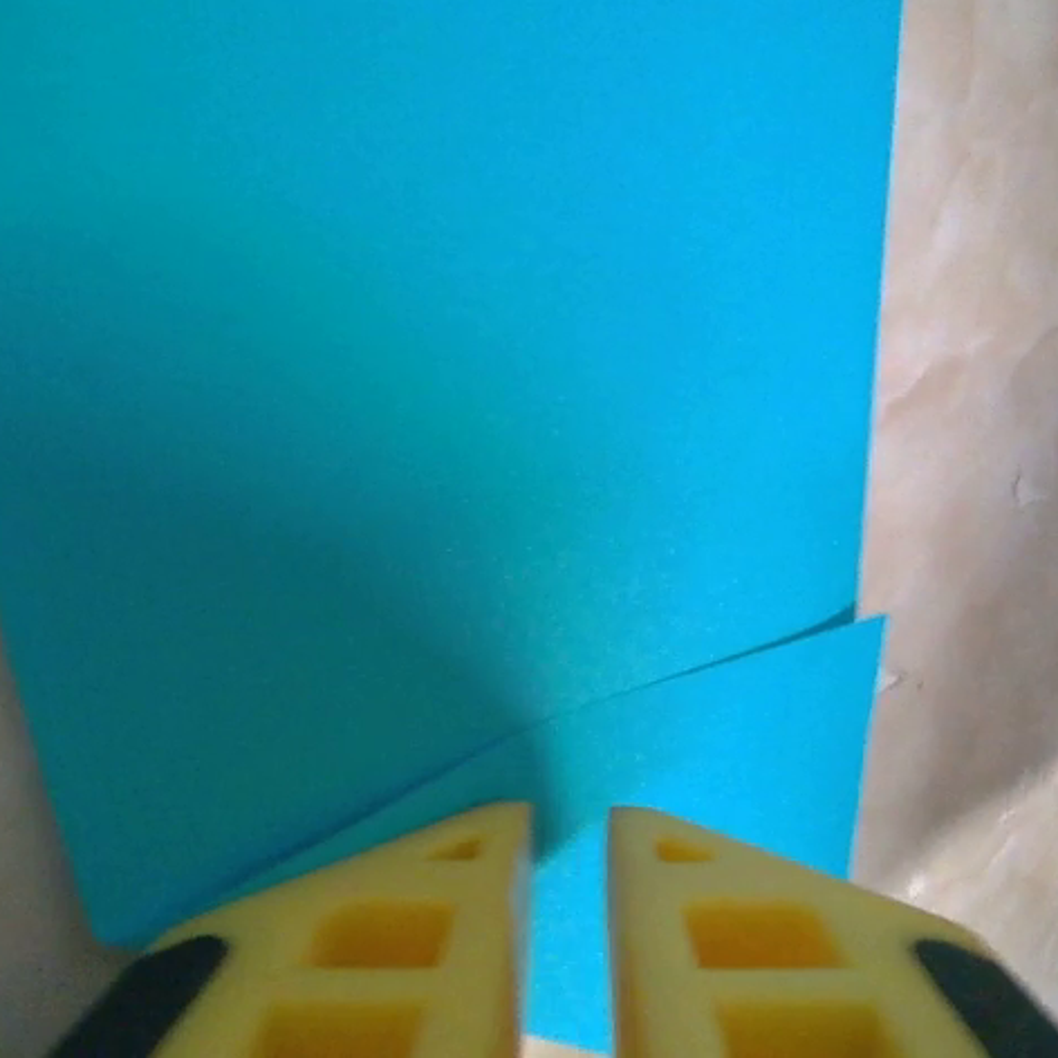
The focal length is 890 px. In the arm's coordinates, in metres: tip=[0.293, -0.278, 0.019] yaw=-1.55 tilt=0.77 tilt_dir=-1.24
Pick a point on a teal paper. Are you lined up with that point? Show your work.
Teal paper: pixel (400, 339)
Going straight down, the gripper lands at: (540, 830)
Offset right in the picture ≈ -0.015 m
Offset up in the picture ≈ 0.053 m
Picture right, in the arm's axes = (cos(yaw), sin(yaw)) = (cos(-1.55), sin(-1.55)) = (0.021, -1.000)
Picture up, in the arm's axes = (-sin(yaw), cos(yaw)) = (1.000, 0.021)
Move = offset right × picture right + offset up × picture up = -0.015 × (0.021, -1.000) + 0.053 × (1.000, 0.021) = (0.053, 0.016) m
Goal = tip + move = (0.293, -0.278) + (0.053, 0.016) = (0.346, -0.262) m
Distance to move = √(0.053² + 0.016²) = 0.055 m
Lined up (within 0.02 m)? 0.055 ≥ 0.02, so no
